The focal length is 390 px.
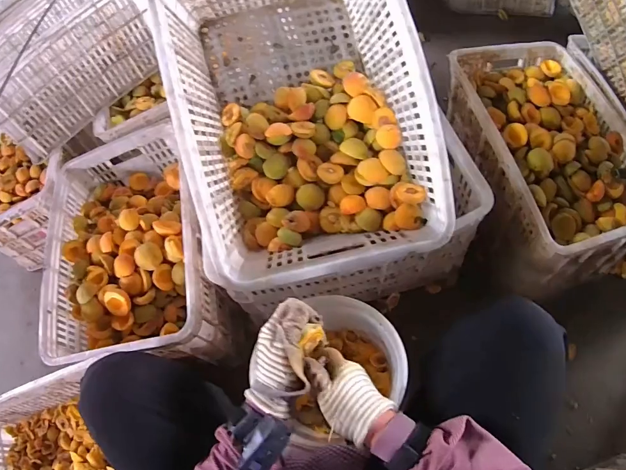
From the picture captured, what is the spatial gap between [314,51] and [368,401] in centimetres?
65.7

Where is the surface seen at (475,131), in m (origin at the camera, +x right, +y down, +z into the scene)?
(0.360, -0.224, 0.786)

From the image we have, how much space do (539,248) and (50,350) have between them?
936 millimetres

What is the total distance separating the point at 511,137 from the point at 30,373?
4.427 feet

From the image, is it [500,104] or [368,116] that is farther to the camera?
[500,104]

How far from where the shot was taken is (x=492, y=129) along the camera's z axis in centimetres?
68.3

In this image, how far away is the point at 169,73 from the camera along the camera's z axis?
0.490m

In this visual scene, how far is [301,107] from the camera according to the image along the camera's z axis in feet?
2.302

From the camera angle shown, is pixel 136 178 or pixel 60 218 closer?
pixel 60 218

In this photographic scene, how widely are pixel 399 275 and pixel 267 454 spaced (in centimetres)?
49.6

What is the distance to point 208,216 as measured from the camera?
21.21 inches

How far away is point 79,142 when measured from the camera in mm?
1037

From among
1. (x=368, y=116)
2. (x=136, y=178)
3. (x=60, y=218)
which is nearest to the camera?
(x=368, y=116)

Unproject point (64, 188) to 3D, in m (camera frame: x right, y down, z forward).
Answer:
(-0.593, -0.120, 0.807)

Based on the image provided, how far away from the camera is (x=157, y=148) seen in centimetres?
88.0

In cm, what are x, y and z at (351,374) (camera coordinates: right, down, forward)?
(4.6, 15.3, 41.7)

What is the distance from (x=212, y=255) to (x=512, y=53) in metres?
0.817

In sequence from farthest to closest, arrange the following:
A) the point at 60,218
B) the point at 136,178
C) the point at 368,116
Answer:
1. the point at 136,178
2. the point at 60,218
3. the point at 368,116

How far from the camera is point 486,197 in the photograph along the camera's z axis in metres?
0.629

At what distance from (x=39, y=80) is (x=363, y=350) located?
3.096ft

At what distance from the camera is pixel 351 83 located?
2.307 feet

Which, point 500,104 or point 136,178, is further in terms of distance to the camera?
point 136,178

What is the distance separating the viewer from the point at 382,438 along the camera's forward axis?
0.370m
